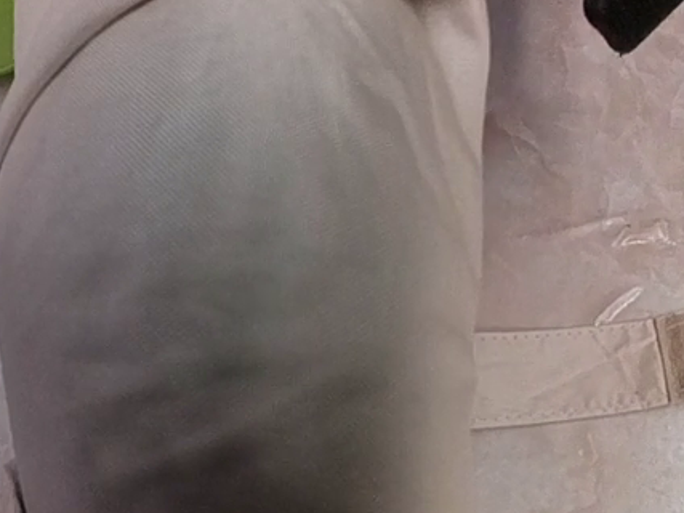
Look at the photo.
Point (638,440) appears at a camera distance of 160 mm.
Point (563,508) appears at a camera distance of 159 mm.
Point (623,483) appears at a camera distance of 156 mm.
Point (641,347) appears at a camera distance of 171 mm.
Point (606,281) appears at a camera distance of 183 mm.
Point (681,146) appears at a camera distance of 193 mm.
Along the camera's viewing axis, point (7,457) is 211 mm out.
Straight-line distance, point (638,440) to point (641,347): 31 mm.
